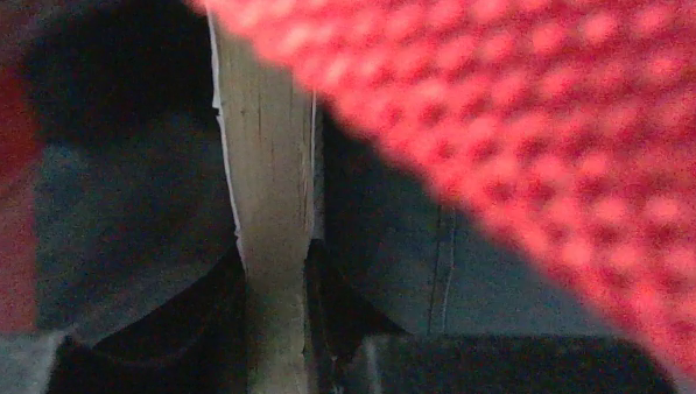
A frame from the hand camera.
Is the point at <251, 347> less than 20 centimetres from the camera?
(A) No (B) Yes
(B) Yes
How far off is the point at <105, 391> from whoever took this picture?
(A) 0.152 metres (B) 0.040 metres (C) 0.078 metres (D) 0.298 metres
(B) 0.040 metres
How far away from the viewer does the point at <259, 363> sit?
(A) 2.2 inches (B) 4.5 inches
(B) 4.5 inches
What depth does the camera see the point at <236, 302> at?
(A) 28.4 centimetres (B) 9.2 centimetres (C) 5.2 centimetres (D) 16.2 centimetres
(B) 9.2 centimetres
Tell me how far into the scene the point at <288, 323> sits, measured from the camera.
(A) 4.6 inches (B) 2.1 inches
(A) 4.6 inches
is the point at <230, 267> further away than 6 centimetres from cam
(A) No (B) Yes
(B) Yes
